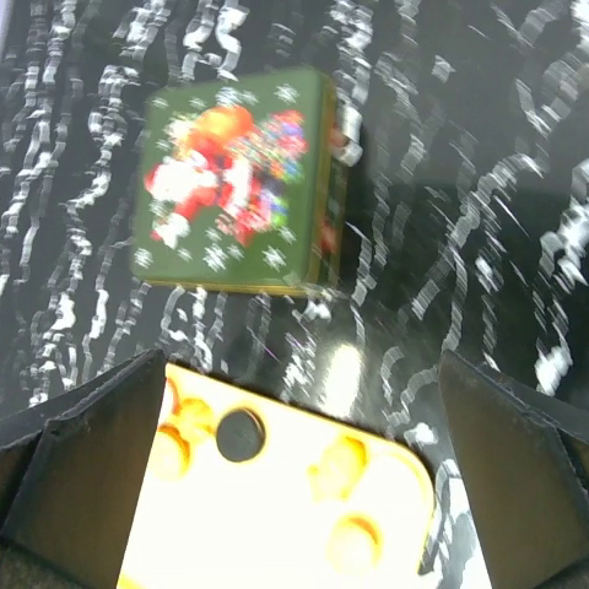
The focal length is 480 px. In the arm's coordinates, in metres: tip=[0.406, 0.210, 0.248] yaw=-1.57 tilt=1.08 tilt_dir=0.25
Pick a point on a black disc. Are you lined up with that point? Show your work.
Black disc: at (239, 432)
Where the gripper would land if lowered straight down: (437, 368)
Offset right in the image ~ -0.165 m
Offset up in the image ~ -0.051 m
Image right, in the arm's axes = (cos(yaw), sin(yaw)) = (cos(-1.57), sin(-1.57)) = (0.001, -1.000)
Image up, in the arm's axes = (-sin(yaw), cos(yaw)) = (1.000, 0.001)
Move = offset right * image right + offset up * image up = -0.165 * (0.001, -1.000) + (-0.051) * (1.000, 0.001) = (-0.051, 0.165) m
Goal = tip + move = (0.406, 0.210) + (-0.051, 0.165) = (0.355, 0.375) m
Distance to move = sqrt((-0.051)**2 + 0.165**2) = 0.173 m
Lined up (within 0.02 m)? 0.173 >= 0.02, so no
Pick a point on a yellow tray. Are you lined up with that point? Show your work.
Yellow tray: at (329, 508)
Where the gripper would land if lowered straight down: (437, 368)
Offset right in the image ~ -0.090 m
Offset up in the image ~ -0.109 m
Image right, in the arm's axes = (cos(yaw), sin(yaw)) = (cos(-1.57), sin(-1.57)) = (0.001, -1.000)
Image up, in the arm's axes = (-sin(yaw), cos(yaw)) = (1.000, 0.001)
Move = offset right * image right + offset up * image up = -0.090 * (0.001, -1.000) + (-0.109) * (1.000, 0.001) = (-0.109, 0.090) m
Goal = tip + move = (0.406, 0.210) + (-0.109, 0.090) = (0.297, 0.300) m
Distance to move = sqrt((-0.109)**2 + 0.090**2) = 0.141 m
Lined up (within 0.02 m)? 0.141 >= 0.02, so no
